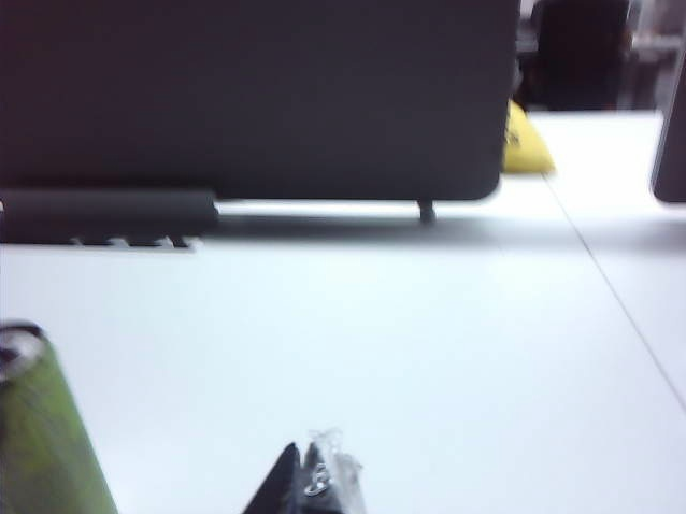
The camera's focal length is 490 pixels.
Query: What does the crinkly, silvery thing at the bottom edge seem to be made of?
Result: It seems to be made of foil or shiny plastic.
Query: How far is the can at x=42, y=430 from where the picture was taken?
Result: 230 mm
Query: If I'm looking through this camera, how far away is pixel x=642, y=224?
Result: 673 mm
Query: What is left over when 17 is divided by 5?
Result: The remainder is 2.
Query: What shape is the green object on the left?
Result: Roughly a cylinder
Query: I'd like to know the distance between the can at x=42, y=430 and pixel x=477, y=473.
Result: 260 mm
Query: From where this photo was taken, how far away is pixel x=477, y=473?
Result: 331 mm
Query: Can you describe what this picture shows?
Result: A blurry view across a white tabletop shows a large dark panel along the top, a green object on the left, something yellow in the background, and a dark and silvery tip at the bottom edge.
